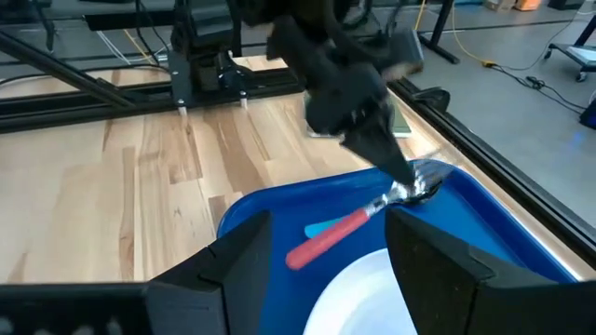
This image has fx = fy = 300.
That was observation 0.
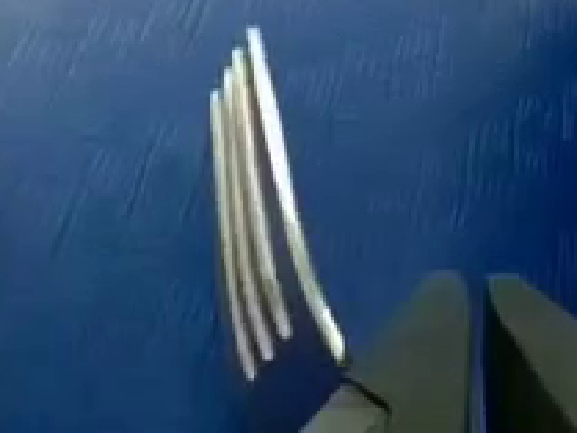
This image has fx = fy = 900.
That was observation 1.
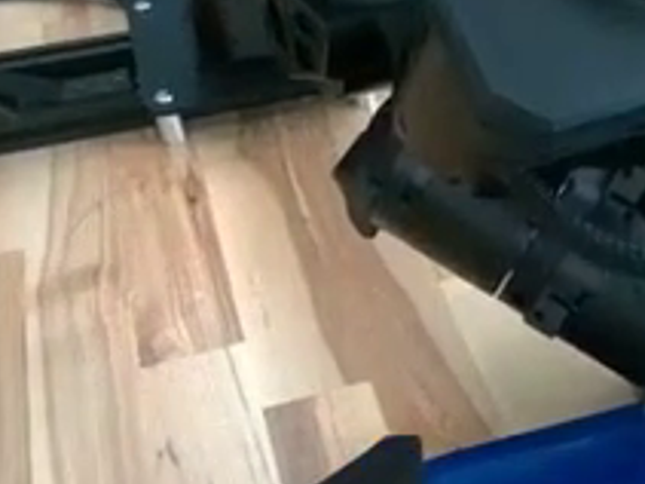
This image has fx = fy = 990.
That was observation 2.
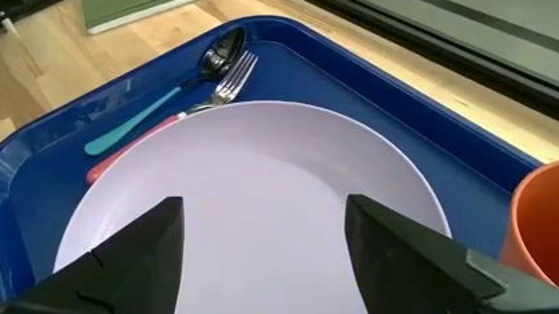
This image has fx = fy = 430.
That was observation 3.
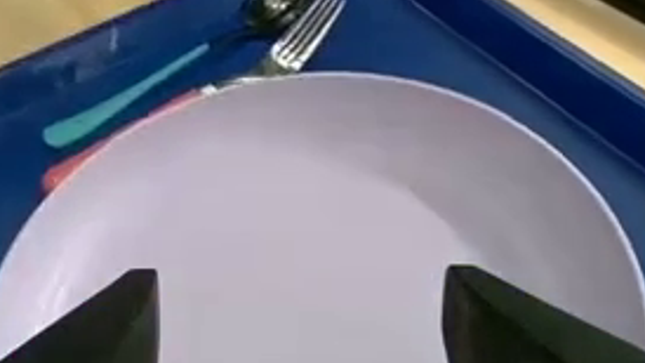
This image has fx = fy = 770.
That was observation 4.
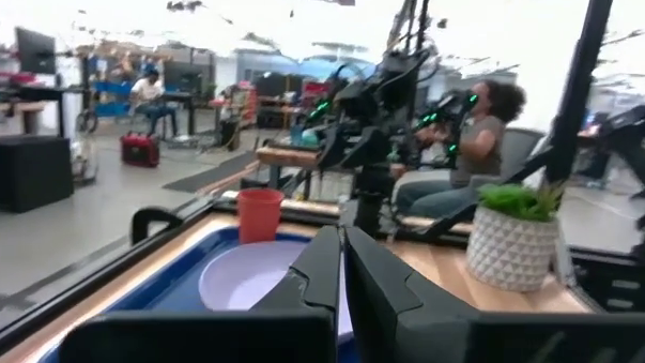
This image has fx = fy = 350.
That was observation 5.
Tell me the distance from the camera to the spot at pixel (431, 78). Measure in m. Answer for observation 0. 2.6 m
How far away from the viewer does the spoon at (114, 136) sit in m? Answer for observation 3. 0.4 m
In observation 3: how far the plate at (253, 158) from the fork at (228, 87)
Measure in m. 0.1 m
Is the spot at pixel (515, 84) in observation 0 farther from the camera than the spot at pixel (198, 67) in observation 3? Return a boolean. True
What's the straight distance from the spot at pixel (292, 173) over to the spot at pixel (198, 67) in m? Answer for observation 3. 0.2 m
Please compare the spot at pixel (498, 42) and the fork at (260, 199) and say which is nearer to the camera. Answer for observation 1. The fork at (260, 199)
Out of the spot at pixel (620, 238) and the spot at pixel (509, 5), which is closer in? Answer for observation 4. The spot at pixel (620, 238)
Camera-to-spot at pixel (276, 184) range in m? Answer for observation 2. 0.5 m
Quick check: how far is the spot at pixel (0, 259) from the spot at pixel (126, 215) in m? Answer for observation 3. 0.1 m
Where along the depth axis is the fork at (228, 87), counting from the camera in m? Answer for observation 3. 0.4 m
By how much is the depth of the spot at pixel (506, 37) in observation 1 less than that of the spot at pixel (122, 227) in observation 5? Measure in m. 2.4 m
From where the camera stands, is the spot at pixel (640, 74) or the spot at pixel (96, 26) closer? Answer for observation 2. The spot at pixel (640, 74)
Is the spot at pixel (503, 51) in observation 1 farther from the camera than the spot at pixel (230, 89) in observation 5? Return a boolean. False
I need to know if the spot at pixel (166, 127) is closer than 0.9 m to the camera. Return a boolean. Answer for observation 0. True
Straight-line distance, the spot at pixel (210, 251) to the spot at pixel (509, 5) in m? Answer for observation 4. 0.2 m
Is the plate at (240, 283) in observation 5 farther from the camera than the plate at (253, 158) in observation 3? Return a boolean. True
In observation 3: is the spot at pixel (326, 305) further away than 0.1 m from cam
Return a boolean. True
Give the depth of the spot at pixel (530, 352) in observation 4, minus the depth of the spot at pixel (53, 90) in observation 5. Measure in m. -3.3 m
